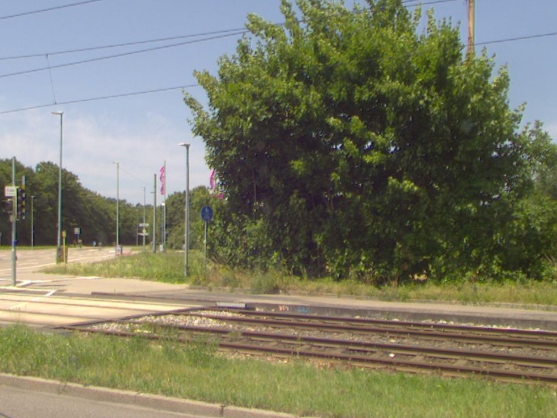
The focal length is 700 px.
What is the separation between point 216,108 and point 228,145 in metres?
1.92

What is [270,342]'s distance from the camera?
41.8 ft

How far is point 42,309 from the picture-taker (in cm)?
1653

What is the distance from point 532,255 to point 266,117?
30.8ft

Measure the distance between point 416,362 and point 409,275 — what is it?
1363 centimetres

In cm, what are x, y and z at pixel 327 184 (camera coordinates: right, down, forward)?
(165, -83, 2447)

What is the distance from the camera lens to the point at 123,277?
29735 millimetres

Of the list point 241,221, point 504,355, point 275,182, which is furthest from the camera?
point 241,221

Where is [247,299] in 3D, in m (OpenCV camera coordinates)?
(-0.96, 2.66, 21.38)

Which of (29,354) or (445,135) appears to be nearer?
(29,354)

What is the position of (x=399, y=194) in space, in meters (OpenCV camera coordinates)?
(3.88, -0.46, 23.24)

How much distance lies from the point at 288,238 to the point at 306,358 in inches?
580

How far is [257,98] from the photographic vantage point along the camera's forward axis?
2462cm

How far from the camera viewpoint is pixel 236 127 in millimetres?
24460

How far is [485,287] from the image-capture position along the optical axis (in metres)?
22.0

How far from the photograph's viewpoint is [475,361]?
11.1 m

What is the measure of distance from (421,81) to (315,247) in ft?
26.2

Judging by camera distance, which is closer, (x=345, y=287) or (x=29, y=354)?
(x=29, y=354)

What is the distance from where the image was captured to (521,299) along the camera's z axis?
68.6 ft

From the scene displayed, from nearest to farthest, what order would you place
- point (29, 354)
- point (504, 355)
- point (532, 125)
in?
point (29, 354), point (504, 355), point (532, 125)

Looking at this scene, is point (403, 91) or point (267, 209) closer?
point (403, 91)

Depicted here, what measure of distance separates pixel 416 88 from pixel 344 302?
6.49 meters

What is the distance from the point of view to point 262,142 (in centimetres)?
2483
